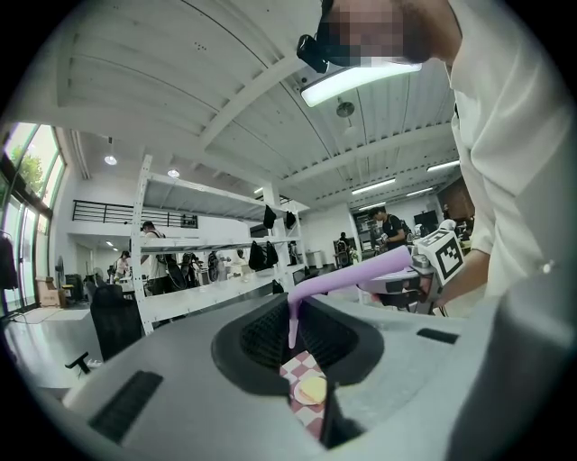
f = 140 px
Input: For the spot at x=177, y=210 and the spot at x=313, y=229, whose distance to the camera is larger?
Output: the spot at x=313, y=229
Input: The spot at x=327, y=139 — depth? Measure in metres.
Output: around 1.86 meters
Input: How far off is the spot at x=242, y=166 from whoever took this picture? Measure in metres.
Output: around 1.97 meters
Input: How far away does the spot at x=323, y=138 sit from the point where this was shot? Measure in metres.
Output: around 1.84 meters
